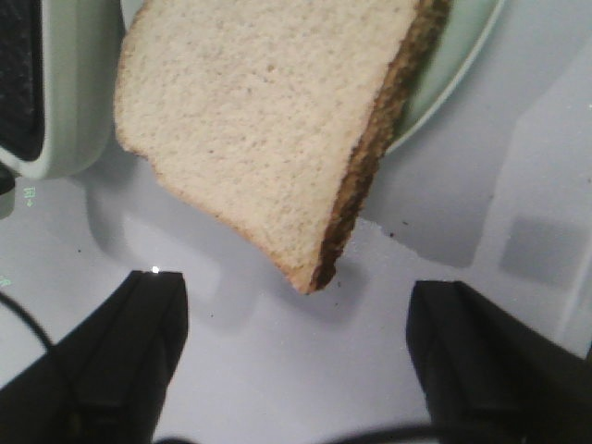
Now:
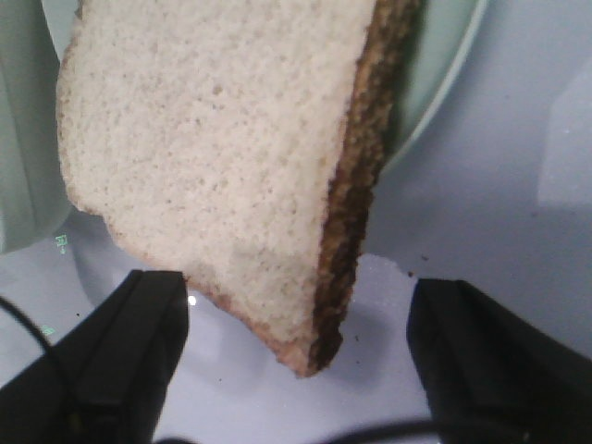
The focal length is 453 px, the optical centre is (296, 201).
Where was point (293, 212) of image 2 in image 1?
[318, 169]
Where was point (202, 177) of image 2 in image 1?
[244, 135]
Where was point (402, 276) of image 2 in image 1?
[385, 237]
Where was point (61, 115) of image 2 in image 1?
[122, 66]
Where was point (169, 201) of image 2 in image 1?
[211, 151]
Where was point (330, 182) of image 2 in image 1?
[353, 149]
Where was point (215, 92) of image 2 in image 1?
[268, 69]
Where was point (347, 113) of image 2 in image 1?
[375, 100]
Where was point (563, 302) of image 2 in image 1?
[504, 268]
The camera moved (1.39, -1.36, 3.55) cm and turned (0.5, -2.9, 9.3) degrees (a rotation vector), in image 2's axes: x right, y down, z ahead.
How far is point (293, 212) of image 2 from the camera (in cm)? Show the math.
Match in image 1: (318, 169)
Lens distortion: small
With the camera's turn undone = (318, 169) rotated by (-0.5, 2.9, -9.3) degrees = (336, 168)
Shift in y = 168 - 212 = -44 px
Pixels from centre = 168 - 201 = -33 px
Depth = (focal length * move down - pixels from centre * move ahead) / shift = (453 * (-1.36) - (-33) * 3.55) / (-44) = (-616.08 - (-117.15)) / (-44) = -498.93 / (-44) = 11.3 cm
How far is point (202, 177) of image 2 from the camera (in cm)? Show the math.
Match in image 1: (244, 135)
Lens distortion: small
With the camera's turn undone = (244, 135) rotated by (-0.5, 2.9, -9.3) degrees = (257, 147)
Shift in x = 257 - 202 = 55 px
Pixels from centre = 257 - 296 = -39 px
Depth = (focal length * move right - pixels from centre * move ahead) / shift = (453 * 1.39 - (-39) * 3.55) / 55 = (629.67 - (-138.45)) / 55 = 768.12 / 55 = 14.0 cm
